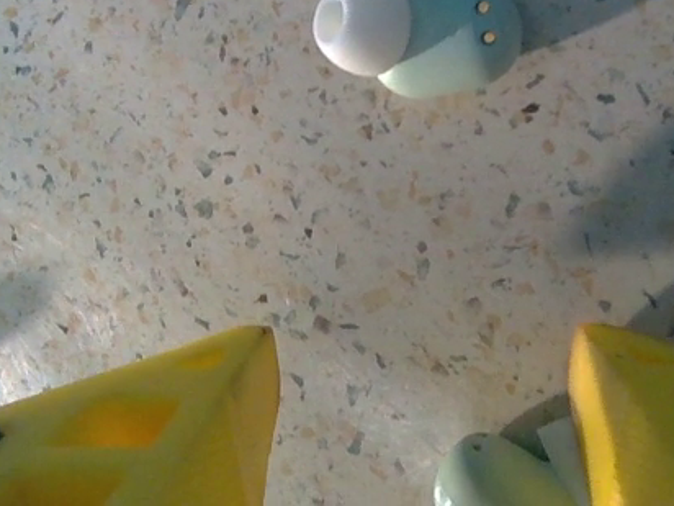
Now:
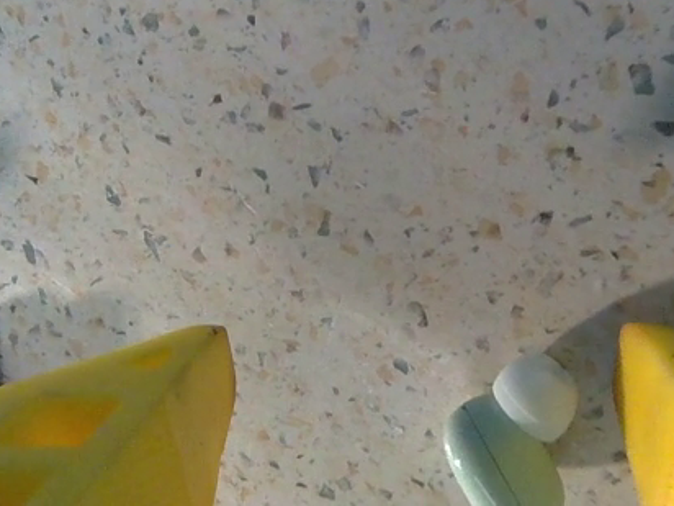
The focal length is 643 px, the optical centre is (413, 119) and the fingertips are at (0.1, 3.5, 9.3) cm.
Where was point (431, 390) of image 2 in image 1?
out of view
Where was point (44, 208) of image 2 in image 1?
[71, 359]
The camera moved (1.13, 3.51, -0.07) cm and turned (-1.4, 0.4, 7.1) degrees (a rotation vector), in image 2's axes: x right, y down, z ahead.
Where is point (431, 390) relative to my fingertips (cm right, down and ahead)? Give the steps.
In image 1: out of view, so can't triangulate
Depth ≈ 10.9 cm
Right of the camera = (x − centre x) × depth ÷ focal length = (431 − 413) × 10.9 ÷ 643 = 0.3 cm
Down from the camera = (y − centre y) × depth ÷ focal length = (390 − 119) × 10.9 ÷ 643 = 4.6 cm
Offset = (right, down, depth) − fingertips = (0.3, 4.6, 10.9) − (0.1, 3.5, 9.3) = (0.2, 1.1, 1.6) cm
Between the fingers? maybe
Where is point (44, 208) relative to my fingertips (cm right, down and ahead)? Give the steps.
In image 1: (71, 359)
Lens distortion: small
Corrected for the turn = (71, 359) rotated by (1.4, -0.4, -7.1) degrees = (100, 382)
Parallax in y = 382 − 208 = 174 px
Pixels from centre = 382 − 119 = 263 px
Depth = (focal length × move down − pixels from centre × move ahead) ÷ parallax = (643 × 3.51 − 263 × (-0.07)) ÷ 174 = (2256.93 − (-18.41)) ÷ 174 = 2275.34 ÷ 174 = 13.1 cm
Right of the camera = (x − centre x) × depth ÷ focal length = (44 − 413) × 13.1 ÷ 643 = -7.5 cm
Down from the camera = (y − centre y) × depth ÷ focal length = (208 − 119) × 13.1 ÷ 643 = 1.8 cm
Offset = (right, down, depth) − fingertips = (-7.5, 1.8, 13.1) − (0.1, 3.5, 9.3) = (-7.6, -1.7, 3.8) cm
Between the fingers? no
